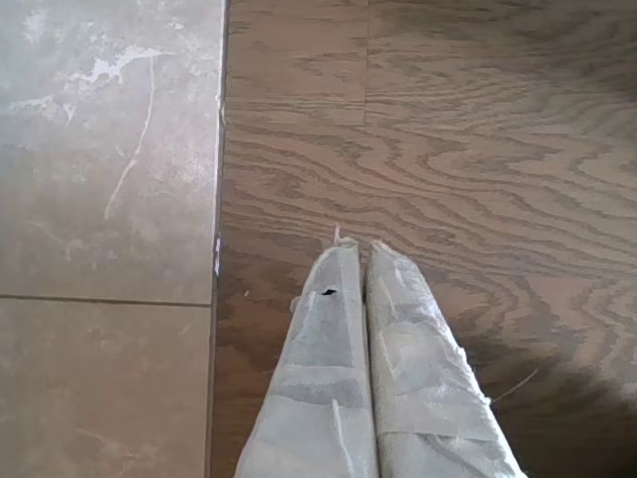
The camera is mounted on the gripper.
(1) distance the spot at (58, 349) and the spot at (34, 329)
Answer in centimetres. Use a full sentence.
Solution: Taking depth into account, the spot at (58, 349) and the spot at (34, 329) are 2.8 cm apart.
(2) Give me the range from the camera to the spot at (232, 288). Answer in centimetres. Use a full sentence.
Solution: From the lens, the spot at (232, 288) is about 60.3 cm away.
(3) distance from camera to the spot at (133, 155) (centimetres)? Use a full sentence.
Solution: The range from the camera to the spot at (133, 155) is 60.9 cm.
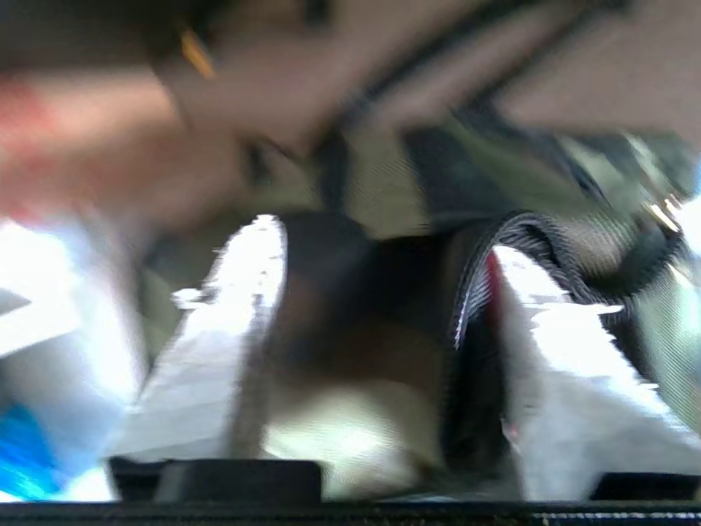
(4) distance the spot at (192, 136) and the spot at (102, 258)
Answer in centimetres. Use a full sentence.
Solution: Taking depth into account, the spot at (192, 136) and the spot at (102, 258) are 37.7 cm apart.
(5) Give me the range from the camera to the spot at (106, 301). Answer in centimetres. Use a full sentence.
Solution: From the lens, the spot at (106, 301) is about 82.8 cm away.
(6) distance from camera to the spot at (102, 258) (centimetres)? Use a full sentence.
Solution: The range from the camera to the spot at (102, 258) is 79.2 cm.
